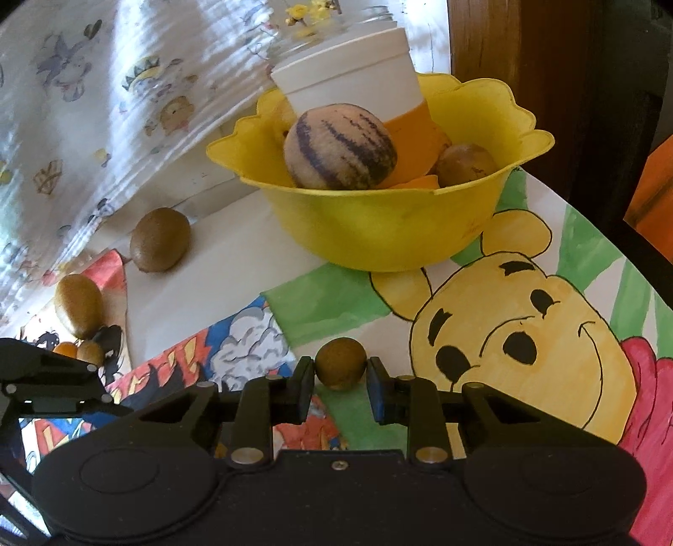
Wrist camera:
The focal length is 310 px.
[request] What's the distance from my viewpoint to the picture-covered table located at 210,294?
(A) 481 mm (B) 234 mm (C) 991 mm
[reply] B
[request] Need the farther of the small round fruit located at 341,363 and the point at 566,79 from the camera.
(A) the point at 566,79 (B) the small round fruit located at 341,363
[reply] A
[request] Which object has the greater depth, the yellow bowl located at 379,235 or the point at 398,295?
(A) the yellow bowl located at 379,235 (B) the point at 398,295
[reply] B
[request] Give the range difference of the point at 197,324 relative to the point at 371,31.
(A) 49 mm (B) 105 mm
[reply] B
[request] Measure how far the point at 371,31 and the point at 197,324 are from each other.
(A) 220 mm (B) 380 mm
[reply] A
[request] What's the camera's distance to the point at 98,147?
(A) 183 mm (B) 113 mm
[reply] A
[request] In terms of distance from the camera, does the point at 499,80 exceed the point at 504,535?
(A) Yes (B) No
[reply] A
